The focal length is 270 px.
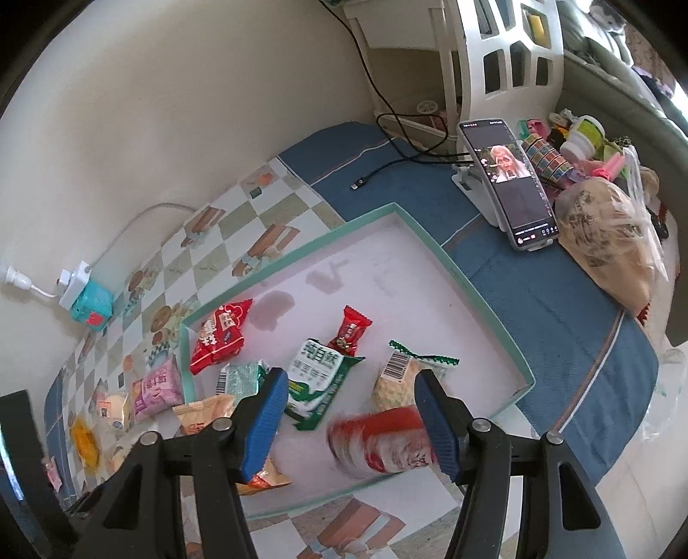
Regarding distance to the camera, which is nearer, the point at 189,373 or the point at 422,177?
the point at 189,373

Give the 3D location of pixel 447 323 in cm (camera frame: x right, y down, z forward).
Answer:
(9.0, 1.8, 22.9)

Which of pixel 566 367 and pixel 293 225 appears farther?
pixel 293 225

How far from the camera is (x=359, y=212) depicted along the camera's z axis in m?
0.324

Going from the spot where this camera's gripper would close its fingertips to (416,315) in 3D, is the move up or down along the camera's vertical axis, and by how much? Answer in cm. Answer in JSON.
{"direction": "up", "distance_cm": 2.5}

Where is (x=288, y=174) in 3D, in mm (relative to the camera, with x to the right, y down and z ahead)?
(-104, -222, 409)

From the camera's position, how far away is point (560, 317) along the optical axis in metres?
0.201

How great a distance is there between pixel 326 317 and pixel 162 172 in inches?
16.64

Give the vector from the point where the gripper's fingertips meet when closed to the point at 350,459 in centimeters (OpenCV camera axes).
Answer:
(0.0, 7.8, 4.2)

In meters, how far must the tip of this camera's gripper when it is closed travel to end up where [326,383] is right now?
0.082

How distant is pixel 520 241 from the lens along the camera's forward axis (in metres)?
0.231

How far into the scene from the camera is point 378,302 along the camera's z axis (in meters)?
0.257

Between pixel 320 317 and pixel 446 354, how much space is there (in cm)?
12.6

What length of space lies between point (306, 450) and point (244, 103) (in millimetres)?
544

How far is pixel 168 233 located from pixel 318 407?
0.474 metres

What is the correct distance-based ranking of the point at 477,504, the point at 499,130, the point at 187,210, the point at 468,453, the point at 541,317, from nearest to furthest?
the point at 477,504 → the point at 468,453 → the point at 541,317 → the point at 499,130 → the point at 187,210

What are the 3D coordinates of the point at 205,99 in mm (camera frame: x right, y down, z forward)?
(-252, -357, 309)

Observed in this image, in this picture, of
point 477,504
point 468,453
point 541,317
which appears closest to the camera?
point 477,504

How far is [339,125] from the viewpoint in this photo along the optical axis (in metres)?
0.472

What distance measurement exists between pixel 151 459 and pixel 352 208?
0.333m

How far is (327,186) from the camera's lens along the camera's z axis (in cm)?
36.4

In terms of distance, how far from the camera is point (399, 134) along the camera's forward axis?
403mm

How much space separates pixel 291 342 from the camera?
0.259 metres

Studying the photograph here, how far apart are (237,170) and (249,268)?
0.878ft

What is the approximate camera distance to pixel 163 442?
0.062 metres

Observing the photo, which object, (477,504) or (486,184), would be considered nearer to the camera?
(477,504)

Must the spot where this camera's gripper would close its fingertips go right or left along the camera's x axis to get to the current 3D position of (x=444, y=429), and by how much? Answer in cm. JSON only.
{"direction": "right", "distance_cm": 3.0}
